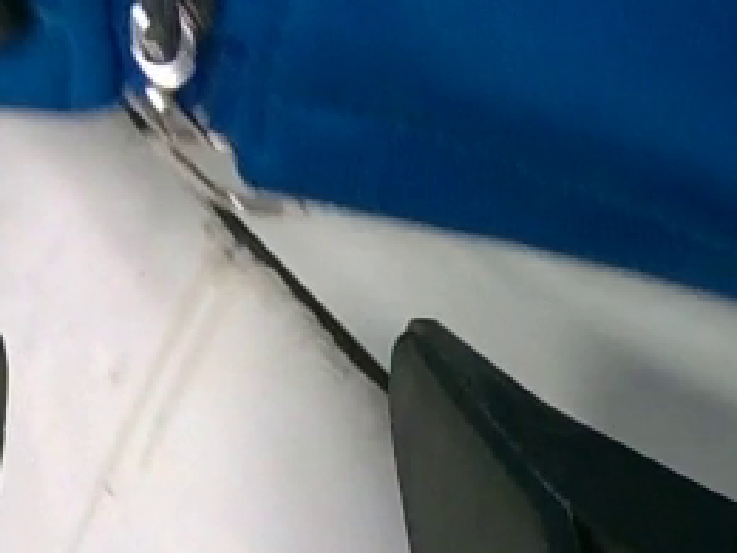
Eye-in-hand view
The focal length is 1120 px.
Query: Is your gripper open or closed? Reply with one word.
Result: Open
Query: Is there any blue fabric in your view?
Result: Yes, there is.
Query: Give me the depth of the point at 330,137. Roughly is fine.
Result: 12cm
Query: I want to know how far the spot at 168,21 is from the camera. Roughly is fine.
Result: 12cm
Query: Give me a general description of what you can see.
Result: Blue fabric covers the upper part of the view, with a shiny metal piece at its edge. Below it is a pale, slightly marked surface with a thin dark line running diagonally across it. A dark gripper finger reaches in from the lower right.
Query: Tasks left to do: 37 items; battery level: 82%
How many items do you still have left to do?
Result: 37 items
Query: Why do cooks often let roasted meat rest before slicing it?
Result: Resting helps the meat hold on to its juices when it is cut.
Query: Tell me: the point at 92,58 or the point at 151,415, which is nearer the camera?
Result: The point at 92,58
